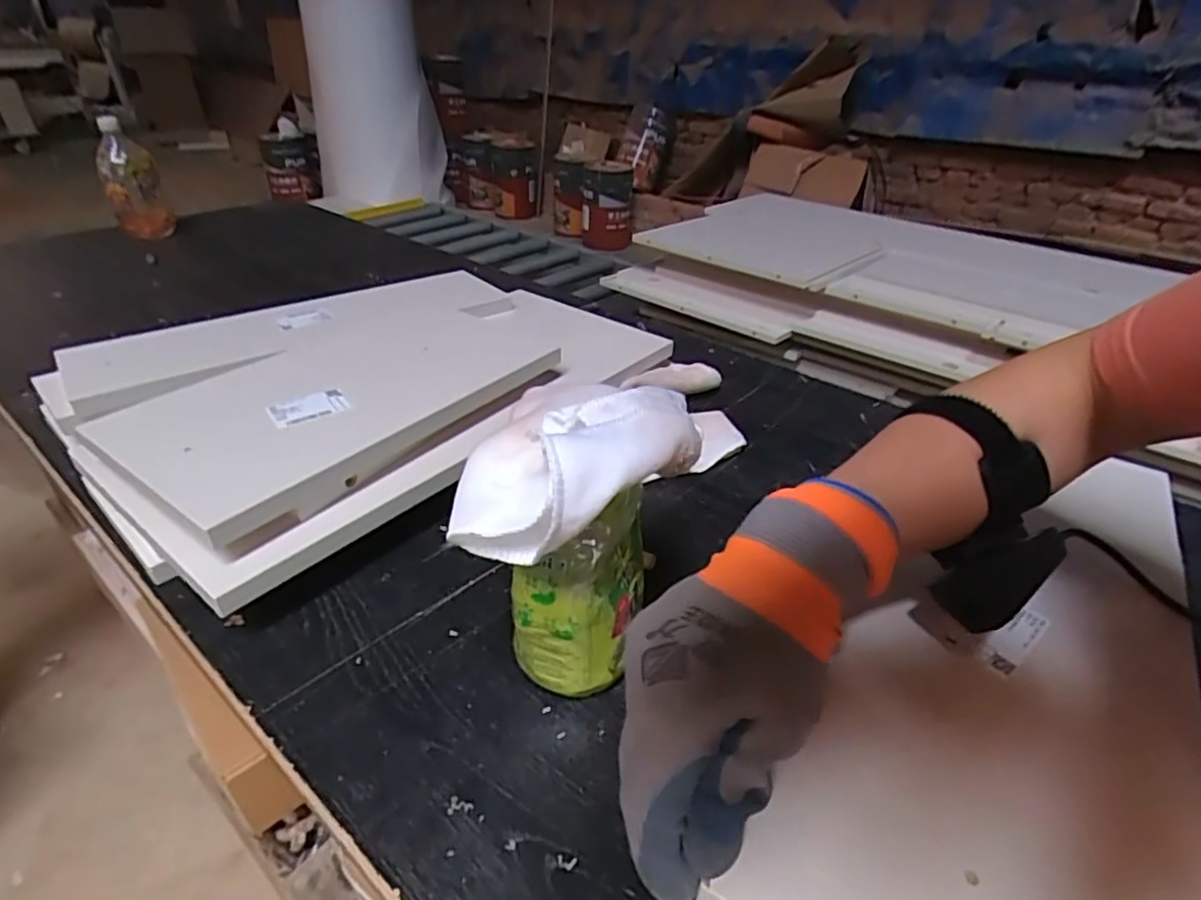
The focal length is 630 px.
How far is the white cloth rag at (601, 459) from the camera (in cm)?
32.9
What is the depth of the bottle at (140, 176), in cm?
107.9
